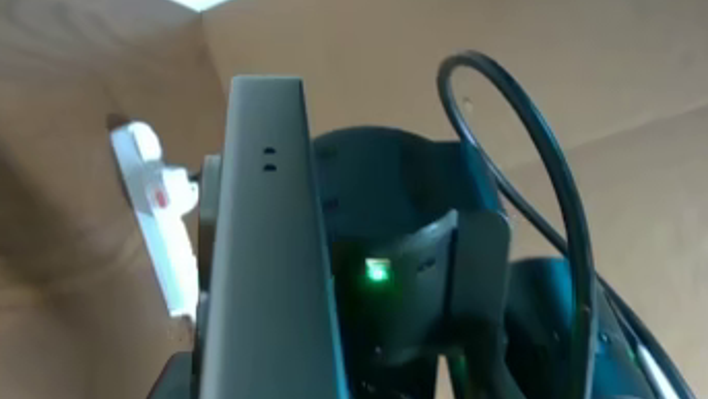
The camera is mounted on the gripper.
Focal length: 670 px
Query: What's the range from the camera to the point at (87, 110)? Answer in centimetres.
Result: The point at (87, 110) sits about 65.9 centimetres away.
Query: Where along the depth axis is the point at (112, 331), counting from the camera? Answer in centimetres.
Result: Roughly 58.7 centimetres.
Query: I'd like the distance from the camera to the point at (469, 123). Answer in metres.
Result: 1.042 metres.
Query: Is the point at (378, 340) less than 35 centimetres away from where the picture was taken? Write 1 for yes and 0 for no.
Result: 1
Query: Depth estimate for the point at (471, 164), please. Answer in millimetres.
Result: I'd say 231 millimetres.
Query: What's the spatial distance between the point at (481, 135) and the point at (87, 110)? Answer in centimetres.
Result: Roughly 60.2 centimetres in a straight line.
